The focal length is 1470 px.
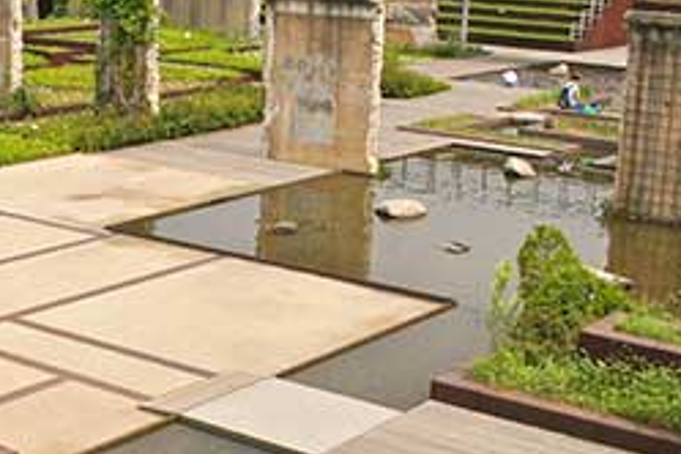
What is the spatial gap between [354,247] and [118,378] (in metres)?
5.75

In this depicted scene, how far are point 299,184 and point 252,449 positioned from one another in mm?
10311

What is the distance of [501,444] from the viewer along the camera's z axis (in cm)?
1105

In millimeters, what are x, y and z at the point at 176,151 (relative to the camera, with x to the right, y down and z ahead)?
(-2595, -1197, 23244)

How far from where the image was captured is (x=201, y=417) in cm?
1157

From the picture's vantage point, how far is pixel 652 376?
11823mm

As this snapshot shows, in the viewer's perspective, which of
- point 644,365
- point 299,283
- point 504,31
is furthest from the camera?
point 504,31

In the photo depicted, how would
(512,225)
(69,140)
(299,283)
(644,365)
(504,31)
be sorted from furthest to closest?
(504,31), (69,140), (512,225), (299,283), (644,365)

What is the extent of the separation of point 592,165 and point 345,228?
21.0ft

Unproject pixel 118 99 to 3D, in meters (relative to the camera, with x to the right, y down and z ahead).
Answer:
(-3.72, -2.15, 24.64)

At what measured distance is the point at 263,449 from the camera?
1108 centimetres

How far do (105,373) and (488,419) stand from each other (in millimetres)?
3340

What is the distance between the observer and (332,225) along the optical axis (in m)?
18.8

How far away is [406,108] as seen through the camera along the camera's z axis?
94.0 feet

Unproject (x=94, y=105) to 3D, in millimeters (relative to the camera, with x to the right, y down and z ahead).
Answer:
(-4256, -2122, 25303)

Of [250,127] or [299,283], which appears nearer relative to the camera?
[299,283]

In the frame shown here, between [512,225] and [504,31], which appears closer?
[512,225]

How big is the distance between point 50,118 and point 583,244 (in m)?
10.6

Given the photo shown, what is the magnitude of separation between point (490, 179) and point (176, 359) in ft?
33.7

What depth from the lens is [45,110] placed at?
26.0 meters

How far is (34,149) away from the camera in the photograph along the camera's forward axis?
22540mm

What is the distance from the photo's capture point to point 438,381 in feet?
39.1

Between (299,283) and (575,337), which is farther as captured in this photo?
(299,283)
